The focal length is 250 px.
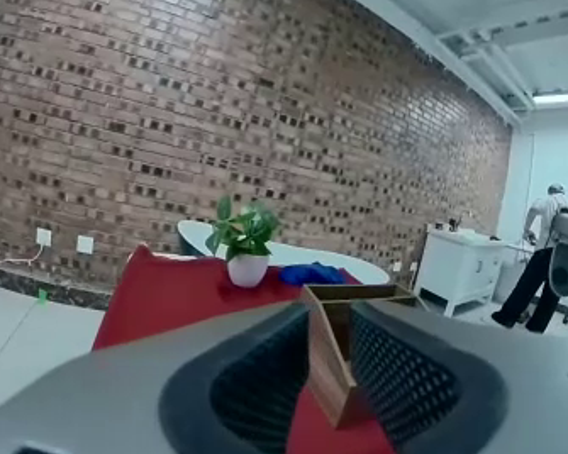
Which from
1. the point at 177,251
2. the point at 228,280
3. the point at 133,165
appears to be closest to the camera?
the point at 228,280

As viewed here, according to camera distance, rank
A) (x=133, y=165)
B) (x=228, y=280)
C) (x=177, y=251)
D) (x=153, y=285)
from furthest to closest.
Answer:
(x=177, y=251), (x=133, y=165), (x=228, y=280), (x=153, y=285)

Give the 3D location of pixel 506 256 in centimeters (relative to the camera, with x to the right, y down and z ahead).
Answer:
(339.2, 62.9, 319.8)

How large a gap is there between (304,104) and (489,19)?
219.2 centimetres

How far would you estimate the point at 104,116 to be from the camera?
139.2 centimetres

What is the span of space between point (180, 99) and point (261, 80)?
58.9 centimetres

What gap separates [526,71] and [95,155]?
204.06 inches

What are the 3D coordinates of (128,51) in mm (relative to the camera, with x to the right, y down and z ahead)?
(-1051, -1055, 1314)

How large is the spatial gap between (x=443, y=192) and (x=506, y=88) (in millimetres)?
2606

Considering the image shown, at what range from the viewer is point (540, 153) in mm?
2980

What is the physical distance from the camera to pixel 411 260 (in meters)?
2.809

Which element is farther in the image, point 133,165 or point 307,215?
point 307,215

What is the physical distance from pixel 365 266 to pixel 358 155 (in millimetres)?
980

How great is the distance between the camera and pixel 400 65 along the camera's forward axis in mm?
2079

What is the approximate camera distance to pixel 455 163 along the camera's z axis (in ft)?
9.054

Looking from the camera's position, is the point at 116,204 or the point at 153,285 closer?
the point at 153,285

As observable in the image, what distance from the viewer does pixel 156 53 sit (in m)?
1.381

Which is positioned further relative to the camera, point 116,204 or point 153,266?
point 116,204

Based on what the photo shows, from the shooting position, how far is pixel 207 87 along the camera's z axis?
5.130 feet

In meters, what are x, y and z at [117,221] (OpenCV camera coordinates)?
(-1.093, -0.003, 1.608)

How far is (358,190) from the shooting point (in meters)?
2.250

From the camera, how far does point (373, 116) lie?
2.106 m

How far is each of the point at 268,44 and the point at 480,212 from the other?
379.2 centimetres
